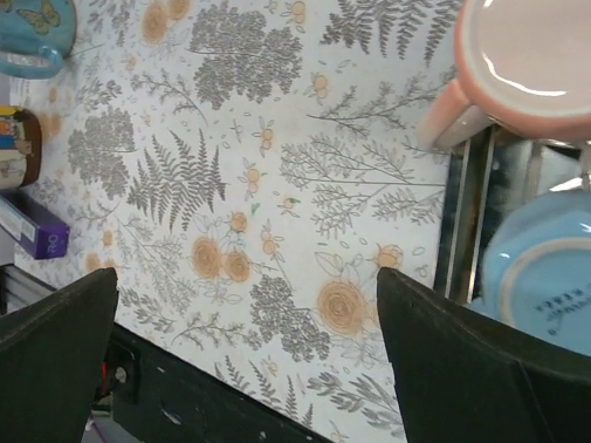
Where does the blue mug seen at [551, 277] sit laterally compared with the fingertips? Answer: Laterally, the blue mug seen at [551, 277] lies away from the gripper tips by 10.1 centimeters right.
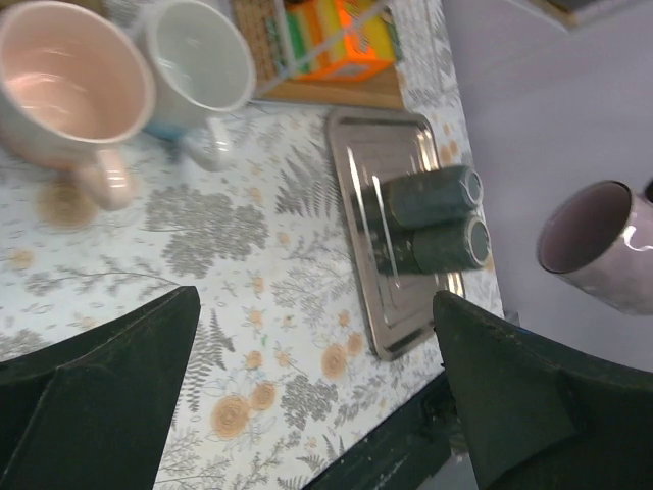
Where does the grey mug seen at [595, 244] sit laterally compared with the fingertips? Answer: Laterally, the grey mug seen at [595, 244] lies away from the gripper tips by 23.0 centimeters right.
